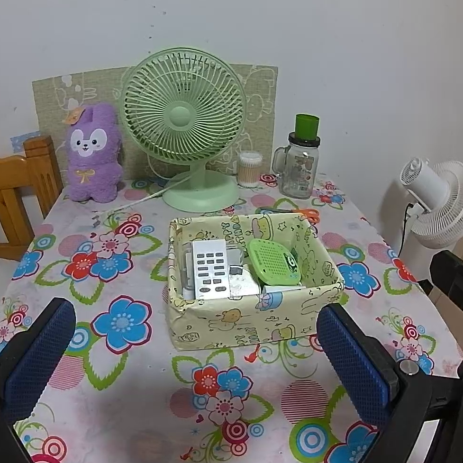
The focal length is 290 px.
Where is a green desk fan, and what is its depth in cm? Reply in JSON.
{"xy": [181, 101], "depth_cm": 43.5}
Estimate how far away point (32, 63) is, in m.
0.547
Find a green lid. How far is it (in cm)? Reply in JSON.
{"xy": [305, 129], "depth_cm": 56.0}
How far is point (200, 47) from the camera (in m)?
0.579
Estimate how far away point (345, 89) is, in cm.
64.6
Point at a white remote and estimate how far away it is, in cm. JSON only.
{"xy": [210, 259], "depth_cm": 36.6}
